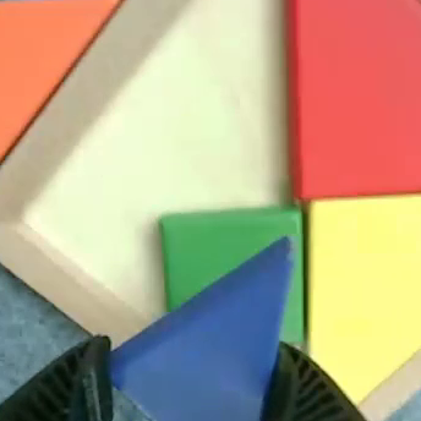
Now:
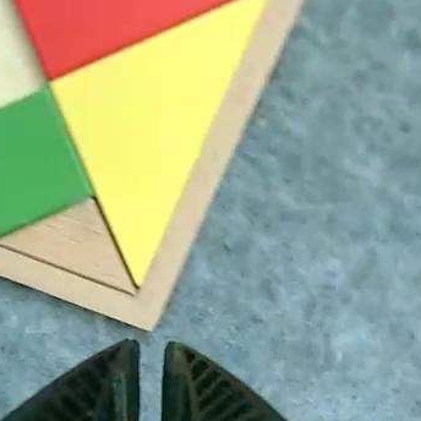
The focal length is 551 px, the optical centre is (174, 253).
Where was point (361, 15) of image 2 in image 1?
out of view
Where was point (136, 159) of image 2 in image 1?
[362, 322]
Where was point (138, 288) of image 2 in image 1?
out of view
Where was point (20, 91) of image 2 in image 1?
[261, 193]
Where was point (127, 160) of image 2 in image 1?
[352, 320]
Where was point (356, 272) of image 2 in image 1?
out of view
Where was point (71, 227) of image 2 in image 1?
hidden
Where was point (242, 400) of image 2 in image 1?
on the gripper
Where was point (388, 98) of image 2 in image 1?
out of view
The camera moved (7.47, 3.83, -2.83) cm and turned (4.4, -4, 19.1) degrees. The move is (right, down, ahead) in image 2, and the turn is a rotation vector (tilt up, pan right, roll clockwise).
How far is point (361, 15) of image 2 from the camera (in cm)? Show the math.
Same point in image 1: out of view, so can't triangulate
Depth ≈ 16.5 cm
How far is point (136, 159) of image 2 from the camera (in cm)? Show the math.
Same point in image 1: (362, 322)
Lens distortion: small
Without the rotation = (362, 322) rotated by (-4.4, 4, -19.1) degrees = (427, 293)
Shift in x = 427 − 136 = 291 px
Pixels from centre = 427 − 174 = 253 px
Depth = (focal length × move right − pixels from centre × move ahead) ÷ shift = (551 × 7.47 − 253 × (-2.83)) ÷ 291 = (4115.97 − (-715.99)) ÷ 291 = 4831.96 ÷ 291 = 16.6 cm
